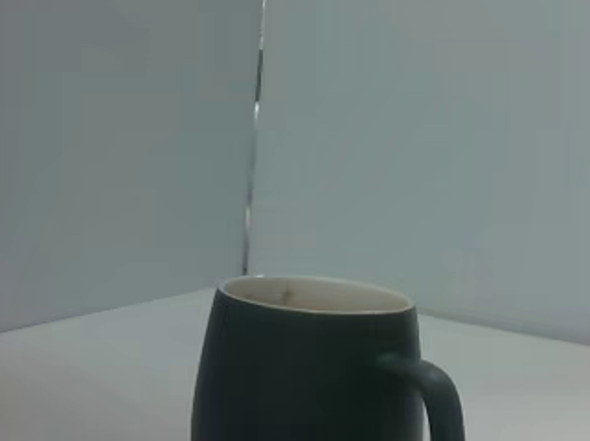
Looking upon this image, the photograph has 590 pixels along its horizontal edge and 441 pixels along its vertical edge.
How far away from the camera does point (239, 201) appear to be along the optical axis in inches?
36.77

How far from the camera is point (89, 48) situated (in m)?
0.739

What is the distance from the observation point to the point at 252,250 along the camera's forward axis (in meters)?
0.956

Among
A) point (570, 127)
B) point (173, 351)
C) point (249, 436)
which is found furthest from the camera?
point (570, 127)

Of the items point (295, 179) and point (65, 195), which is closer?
point (65, 195)

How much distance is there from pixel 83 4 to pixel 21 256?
17.1cm

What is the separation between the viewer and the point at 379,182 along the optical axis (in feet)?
2.950

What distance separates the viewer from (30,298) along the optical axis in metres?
0.726

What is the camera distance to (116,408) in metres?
0.578

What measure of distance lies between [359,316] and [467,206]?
44.8 cm

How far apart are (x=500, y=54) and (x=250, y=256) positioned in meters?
0.268

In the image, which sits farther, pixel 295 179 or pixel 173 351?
pixel 295 179

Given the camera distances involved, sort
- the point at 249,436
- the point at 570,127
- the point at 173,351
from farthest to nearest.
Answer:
the point at 570,127, the point at 173,351, the point at 249,436

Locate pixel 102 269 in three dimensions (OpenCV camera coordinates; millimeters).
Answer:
(-137, 35, 788)

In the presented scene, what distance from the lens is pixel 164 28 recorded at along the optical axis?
0.807 metres

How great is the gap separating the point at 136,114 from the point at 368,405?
1.356 feet

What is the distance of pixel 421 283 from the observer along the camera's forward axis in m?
0.893

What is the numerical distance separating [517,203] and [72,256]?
0.332 meters

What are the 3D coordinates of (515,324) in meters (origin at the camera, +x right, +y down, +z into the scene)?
(0.163, 0.077, 0.863)

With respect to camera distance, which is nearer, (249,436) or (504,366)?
(249,436)

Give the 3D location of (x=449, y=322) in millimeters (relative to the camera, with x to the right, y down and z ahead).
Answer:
(117, 77, 876)

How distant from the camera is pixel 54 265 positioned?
0.742 meters
